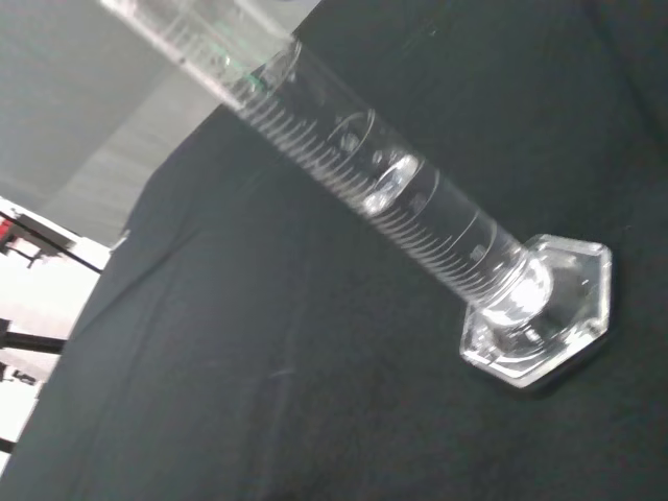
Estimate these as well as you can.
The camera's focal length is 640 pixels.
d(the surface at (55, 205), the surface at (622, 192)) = 217 centimeters
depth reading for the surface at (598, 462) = 18 centimeters
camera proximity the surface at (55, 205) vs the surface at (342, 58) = the surface at (342, 58)
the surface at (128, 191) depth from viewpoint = 209 centimeters
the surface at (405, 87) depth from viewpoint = 45 centimeters
